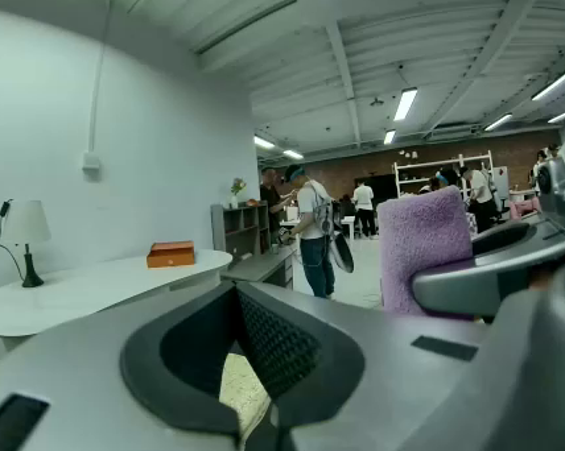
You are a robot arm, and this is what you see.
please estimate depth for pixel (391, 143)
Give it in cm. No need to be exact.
Roughly 506 centimeters

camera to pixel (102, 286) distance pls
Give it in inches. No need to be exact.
Roughly 24 inches

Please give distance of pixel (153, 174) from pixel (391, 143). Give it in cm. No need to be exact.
Roughly 583 centimeters

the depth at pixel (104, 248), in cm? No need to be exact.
Roughly 88 centimeters

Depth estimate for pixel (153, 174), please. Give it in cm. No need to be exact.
Roughly 114 centimeters

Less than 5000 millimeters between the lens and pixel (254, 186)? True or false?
True

